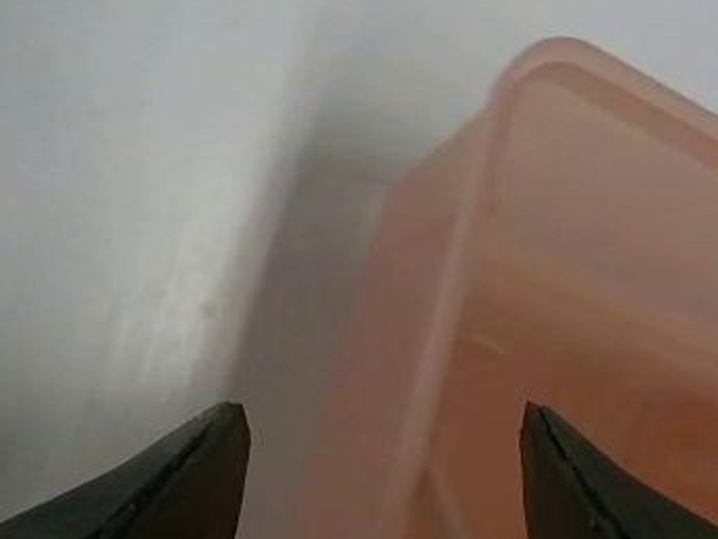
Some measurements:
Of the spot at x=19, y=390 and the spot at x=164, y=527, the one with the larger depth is the spot at x=19, y=390.
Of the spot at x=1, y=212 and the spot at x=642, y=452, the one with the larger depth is the spot at x=642, y=452.
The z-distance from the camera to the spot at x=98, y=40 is 272 millimeters.
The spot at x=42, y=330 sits 254 millimeters from the camera.
